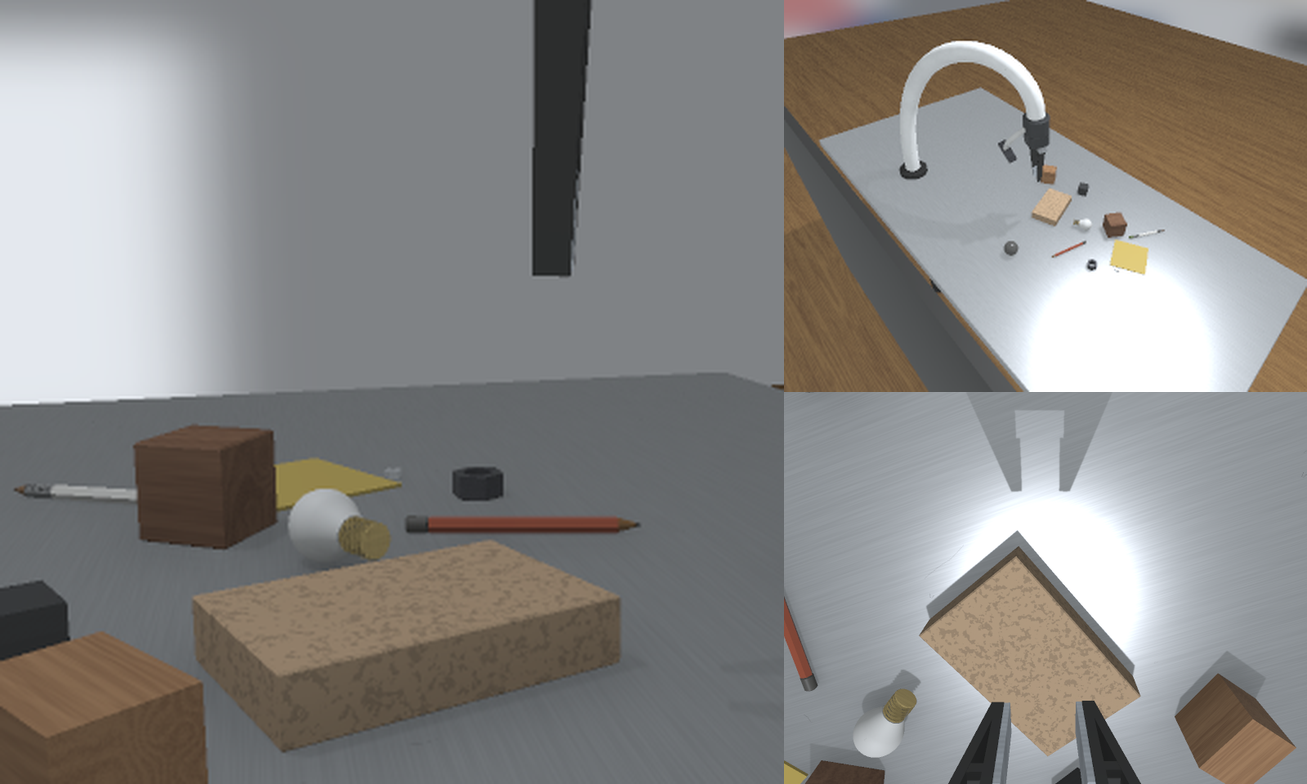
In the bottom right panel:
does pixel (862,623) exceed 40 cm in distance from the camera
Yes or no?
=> no
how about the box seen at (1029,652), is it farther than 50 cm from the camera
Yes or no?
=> no
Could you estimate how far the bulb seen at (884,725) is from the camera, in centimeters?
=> about 26 cm
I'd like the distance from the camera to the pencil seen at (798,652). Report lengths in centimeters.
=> about 26 cm
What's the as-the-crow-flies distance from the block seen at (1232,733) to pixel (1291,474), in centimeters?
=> about 16 cm
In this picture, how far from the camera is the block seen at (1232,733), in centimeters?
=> about 24 cm
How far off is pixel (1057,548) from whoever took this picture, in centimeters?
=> about 24 cm
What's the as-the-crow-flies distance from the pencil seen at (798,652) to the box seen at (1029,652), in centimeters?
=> about 16 cm
